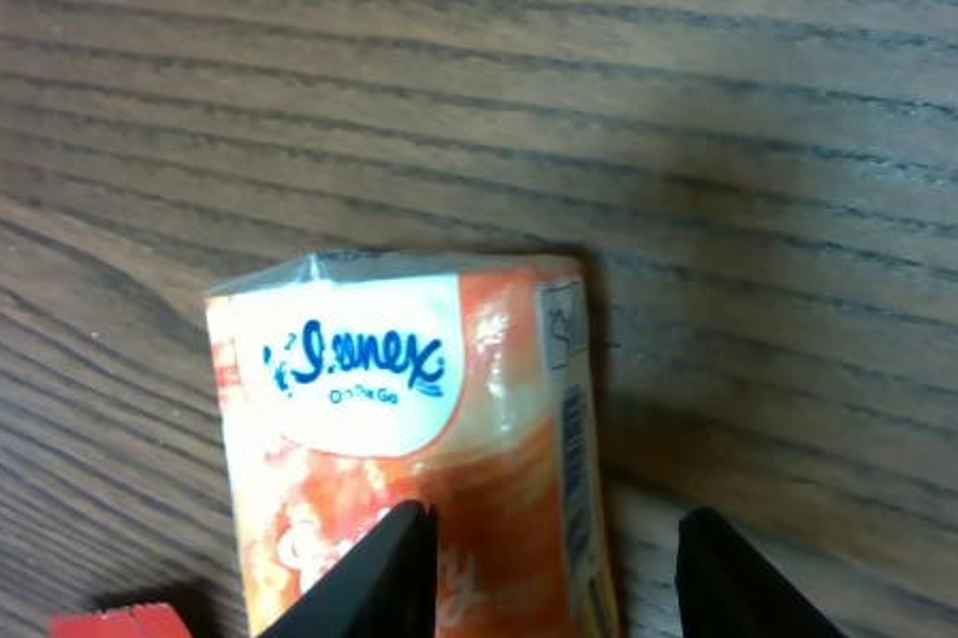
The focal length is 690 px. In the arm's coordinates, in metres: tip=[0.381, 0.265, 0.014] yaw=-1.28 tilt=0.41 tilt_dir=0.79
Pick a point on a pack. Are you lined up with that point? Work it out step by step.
Pack: pixel (400, 419)
Spot straight below the gripper: (562, 540)
Gap right in the image ≈ -0.021 m
Gap up in the image ≈ 0.017 m
Image right, in the arm's axes = (cos(yaw), sin(yaw)) = (cos(-1.28), sin(-1.28)) = (0.287, -0.958)
Image up, in the arm's axes = (-sin(yaw), cos(yaw)) = (0.958, 0.287)
Move = gap right × image right + gap up × image up = -0.021 × (0.287, -0.958) + 0.017 × (0.958, 0.287) = (0.010, 0.025) m
Goal = tip + move = (0.381, 0.265) + (0.010, 0.025) = (0.391, 0.290) m
Length of the move = √(0.010² + 0.025²) = 0.027 m
Lined up (within 0.02 m)? 0.027 ≥ 0.02, so no
